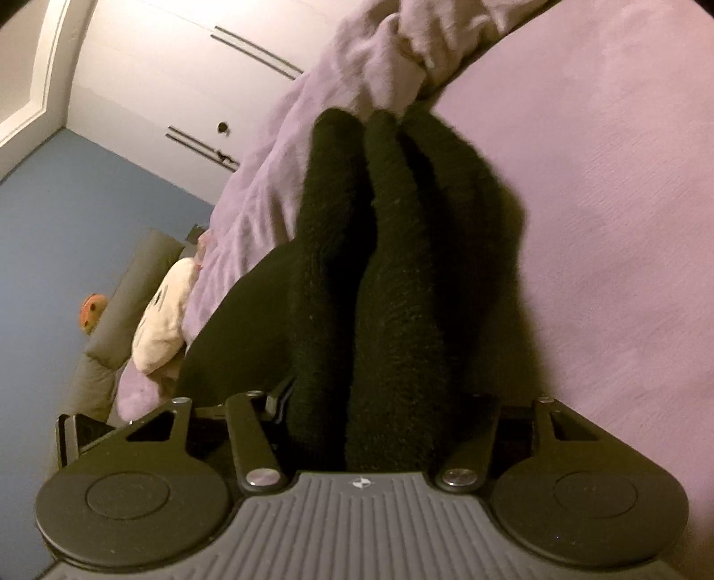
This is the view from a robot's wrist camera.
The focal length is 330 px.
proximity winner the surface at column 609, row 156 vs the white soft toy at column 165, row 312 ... the surface at column 609, row 156
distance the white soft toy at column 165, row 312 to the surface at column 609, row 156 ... 0.746 m
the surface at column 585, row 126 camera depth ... 0.131 m
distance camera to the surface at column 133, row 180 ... 1.935 m
